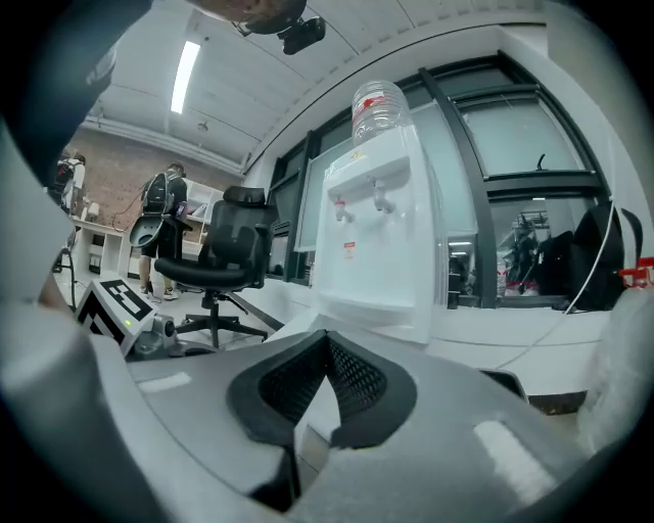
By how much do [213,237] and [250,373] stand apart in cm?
124.6

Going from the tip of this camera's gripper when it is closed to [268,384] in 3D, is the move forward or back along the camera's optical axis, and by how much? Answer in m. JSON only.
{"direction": "back", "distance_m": 0.056}

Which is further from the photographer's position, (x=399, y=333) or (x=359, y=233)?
(x=359, y=233)

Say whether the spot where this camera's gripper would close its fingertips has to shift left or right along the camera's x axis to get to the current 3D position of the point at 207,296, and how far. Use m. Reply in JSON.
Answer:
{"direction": "left", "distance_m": 0.637}

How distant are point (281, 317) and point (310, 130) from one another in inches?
96.90

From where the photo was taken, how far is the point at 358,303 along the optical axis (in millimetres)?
263

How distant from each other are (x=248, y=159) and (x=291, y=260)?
2.64 meters

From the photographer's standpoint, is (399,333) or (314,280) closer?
(399,333)

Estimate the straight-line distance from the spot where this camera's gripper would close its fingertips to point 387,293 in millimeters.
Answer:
218

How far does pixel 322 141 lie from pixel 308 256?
5.450 ft

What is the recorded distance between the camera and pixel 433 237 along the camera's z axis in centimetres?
21.7

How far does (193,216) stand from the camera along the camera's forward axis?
87.87 inches

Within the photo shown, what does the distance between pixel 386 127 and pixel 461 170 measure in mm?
779

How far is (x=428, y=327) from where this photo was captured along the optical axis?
7.79 inches

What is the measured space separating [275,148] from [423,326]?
3073 millimetres

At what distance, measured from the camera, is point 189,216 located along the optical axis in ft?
7.17

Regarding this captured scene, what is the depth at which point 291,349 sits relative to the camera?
7.3 centimetres

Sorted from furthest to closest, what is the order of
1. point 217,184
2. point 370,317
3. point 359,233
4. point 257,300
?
point 217,184 → point 257,300 → point 359,233 → point 370,317

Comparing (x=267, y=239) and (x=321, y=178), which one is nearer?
(x=267, y=239)

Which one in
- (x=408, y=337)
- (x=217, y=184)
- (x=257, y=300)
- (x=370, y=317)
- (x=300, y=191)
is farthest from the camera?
(x=217, y=184)

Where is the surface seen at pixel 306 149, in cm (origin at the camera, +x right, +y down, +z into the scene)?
(-28.4, -146.4, 185.2)

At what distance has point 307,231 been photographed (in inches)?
66.15

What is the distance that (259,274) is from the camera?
83.8 cm

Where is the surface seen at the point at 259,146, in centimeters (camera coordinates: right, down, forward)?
(-129.3, -210.8, 244.3)

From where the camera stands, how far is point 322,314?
0.37 meters

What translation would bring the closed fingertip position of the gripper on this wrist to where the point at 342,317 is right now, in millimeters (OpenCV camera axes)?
(41, 75, 208)

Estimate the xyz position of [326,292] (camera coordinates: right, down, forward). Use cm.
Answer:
(-0.1, 8.4, 35.7)
